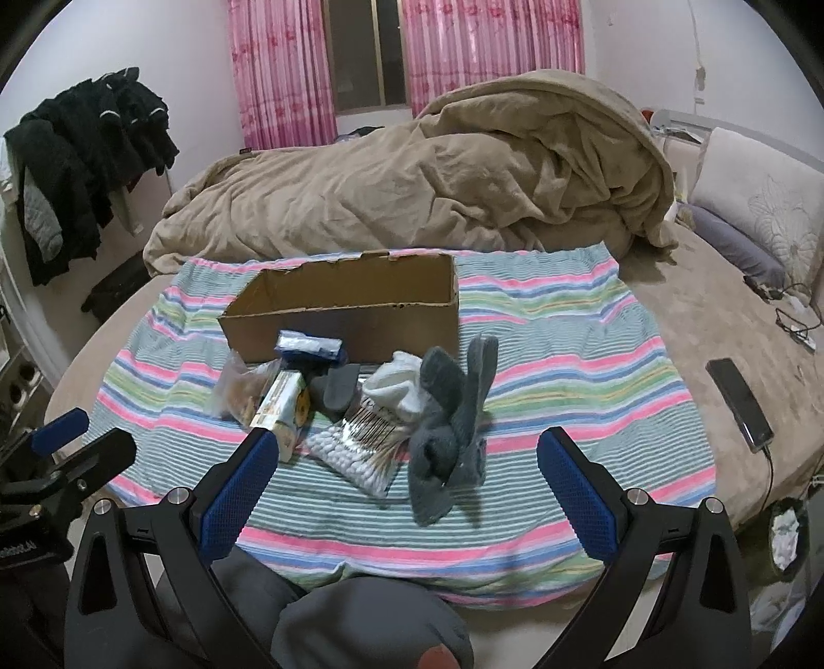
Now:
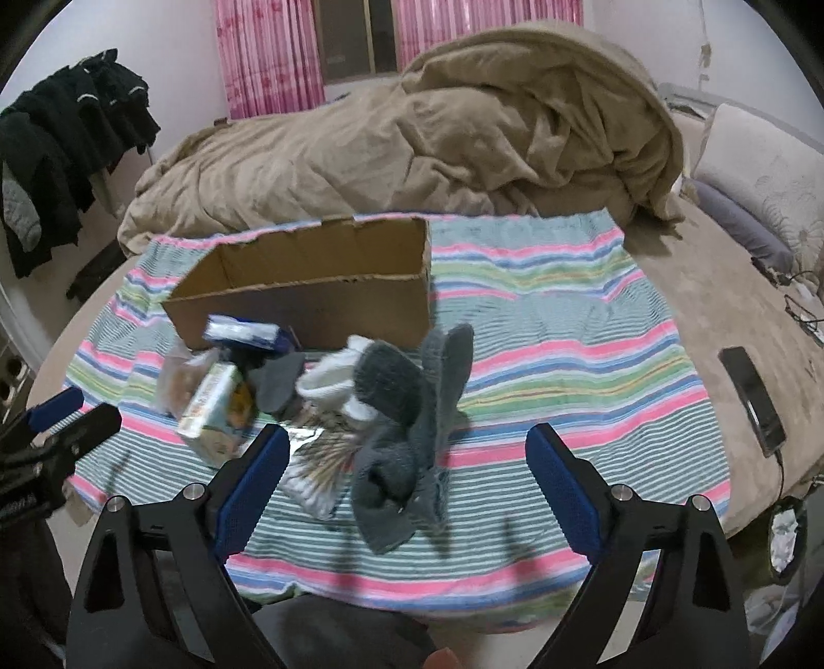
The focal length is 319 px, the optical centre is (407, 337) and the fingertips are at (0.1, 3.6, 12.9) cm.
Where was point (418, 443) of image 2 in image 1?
[460, 426]
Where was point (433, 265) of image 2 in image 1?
[460, 295]
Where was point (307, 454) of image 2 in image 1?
[367, 443]
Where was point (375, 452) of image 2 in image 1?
[428, 432]
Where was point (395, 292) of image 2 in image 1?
[428, 317]
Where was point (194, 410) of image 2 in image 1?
[266, 408]
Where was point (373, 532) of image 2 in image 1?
[422, 504]
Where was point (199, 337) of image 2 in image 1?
[267, 349]
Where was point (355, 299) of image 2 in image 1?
[397, 321]
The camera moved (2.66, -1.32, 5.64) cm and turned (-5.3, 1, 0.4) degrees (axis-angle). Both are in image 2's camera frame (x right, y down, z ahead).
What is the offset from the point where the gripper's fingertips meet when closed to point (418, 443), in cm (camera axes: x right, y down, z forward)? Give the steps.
Match in image 1: (460, 426)
Lens distortion: small
With the camera's turn undone = (460, 426) rotated by (5.3, -1, -0.4) degrees = (454, 394)
Disparity in y = 394 − 443 = -49 px
Pixels from centre = 394 − 337 = 57 px
Depth = (focal length × move down − pixels from centre × move ahead) / disparity = (319 × (-1.32) − 57 × 5.64) / (-49) = (-421.08 − 321.48) / (-49) = -742.56 / (-49) = 15.2 cm
Right of the camera ≈ 0.5 cm
Down from the camera ≈ 5.2 cm
Offset = (right, down, depth) − fingertips = (0.5, 5.2, 15.2) − (0.1, 3.6, 12.9) = (0.4, 1.6, 2.3) cm
Between the fingers? no
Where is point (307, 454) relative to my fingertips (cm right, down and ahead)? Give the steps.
Match in image 1: (367, 443)
Lens distortion: too large to triangulate
Depth by eye ≈ 17.4 cm
Right of the camera ≈ -5.9 cm
Down from the camera ≈ 7.0 cm
Offset = (right, down, depth) − fingertips = (-5.9, 7.0, 17.4) − (0.1, 3.6, 12.9) = (-6.0, 3.4, 4.5) cm
Between the fingers? no
